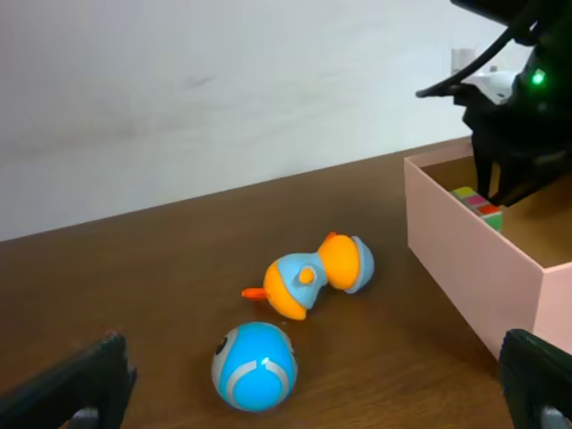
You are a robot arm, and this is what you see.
### Is the gripper going to be short of the orange-and-blue duck toy near x=337, y=267 even after moving 17 inches in the direction it points? Answer in JSON.
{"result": false}

### aim check on the blue ball toy near x=253, y=361, tolerance 2 inches
Answer in JSON.
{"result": false}

### With 3 inches more along my pointing direction, would I still be short of the blue ball toy near x=253, y=361? Answer in JSON.
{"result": true}

### Exercise: find the lateral displacement from the fingertips to the orange-and-blue duck toy near x=337, y=267. I need it in inches. Answer in JSON. Use signs: + is right.
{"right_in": 0.7}

